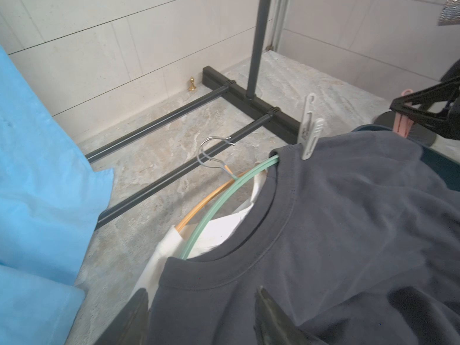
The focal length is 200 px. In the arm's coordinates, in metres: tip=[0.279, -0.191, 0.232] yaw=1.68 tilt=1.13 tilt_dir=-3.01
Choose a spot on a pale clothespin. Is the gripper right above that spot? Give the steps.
Pale clothespin: pixel (308, 131)
Where the gripper would land: (209, 315)
Error right in the image ≈ 0.127 m
Error up in the image ≈ 0.174 m
Image right, in the arm's axes = (cos(yaw), sin(yaw)) = (cos(1.68), sin(1.68)) = (-0.109, 0.994)
Image up, in the arm's axes = (-sin(yaw), cos(yaw)) = (-0.994, -0.109)
Move = error right × image right + error up × image up = 0.127 × (-0.109, 0.994) + 0.174 × (-0.994, -0.109) = (-0.187, 0.107) m
New position = tip + move = (0.279, -0.191) + (-0.187, 0.107) = (0.092, -0.084) m
Length of the move = √((-0.187)² + 0.107²) = 0.215 m
Lined up (within 0.02 m)? 0.215 ≥ 0.02, so no
